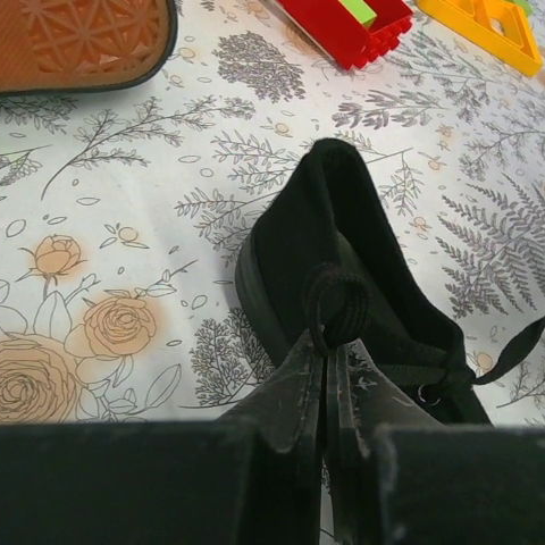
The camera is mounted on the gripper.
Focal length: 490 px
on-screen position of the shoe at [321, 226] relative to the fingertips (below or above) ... above
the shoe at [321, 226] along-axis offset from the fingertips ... 5 centimeters
